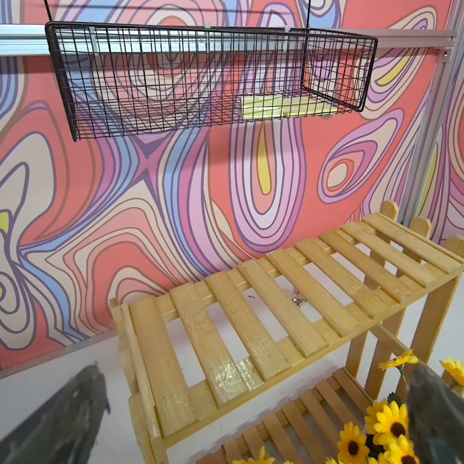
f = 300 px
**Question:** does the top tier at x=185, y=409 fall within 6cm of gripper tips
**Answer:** No.

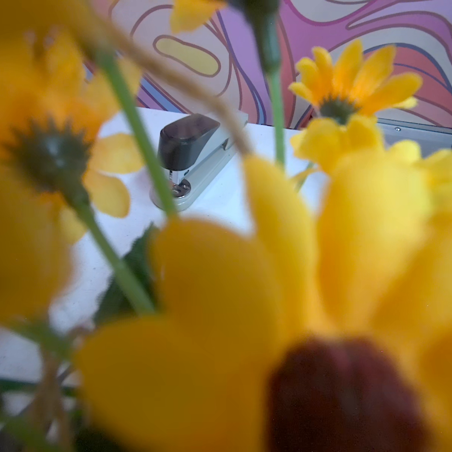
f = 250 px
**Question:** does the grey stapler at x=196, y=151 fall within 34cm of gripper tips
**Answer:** Yes.

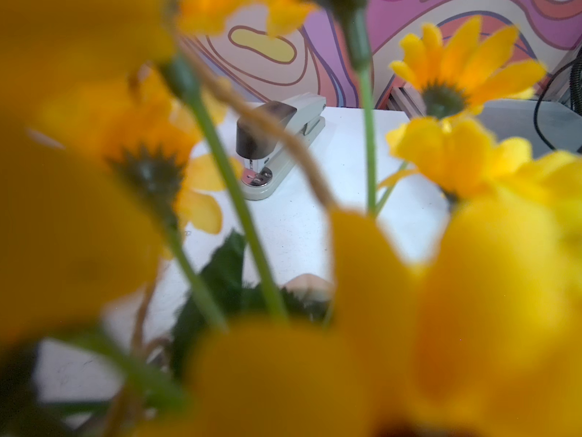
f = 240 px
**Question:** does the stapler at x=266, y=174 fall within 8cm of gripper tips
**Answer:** No.

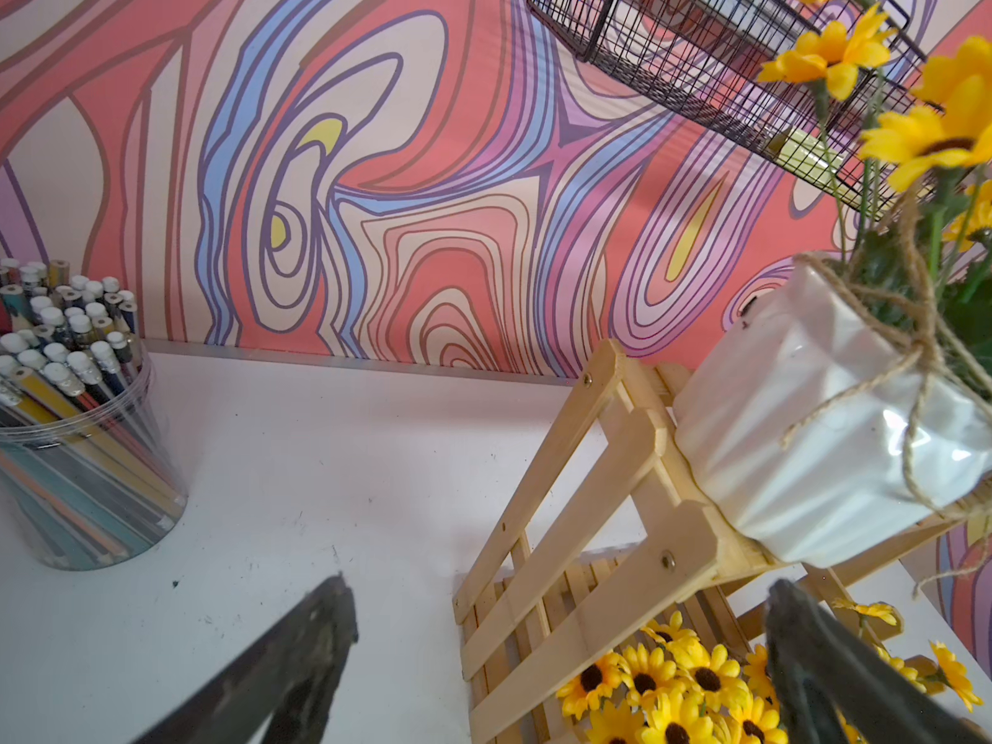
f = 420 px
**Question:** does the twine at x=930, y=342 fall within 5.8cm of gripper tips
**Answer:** No.

